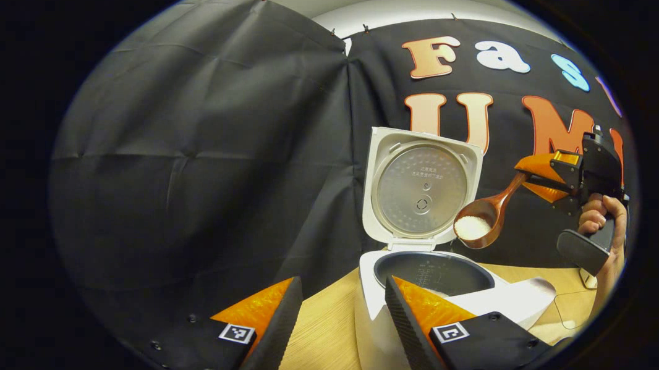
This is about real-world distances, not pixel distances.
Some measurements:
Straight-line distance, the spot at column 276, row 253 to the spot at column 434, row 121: 818 mm.
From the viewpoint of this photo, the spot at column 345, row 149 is 878 mm away.
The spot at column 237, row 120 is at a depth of 530 mm.
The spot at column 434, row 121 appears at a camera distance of 650 mm.
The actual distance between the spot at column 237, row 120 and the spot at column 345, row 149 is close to 498 mm.
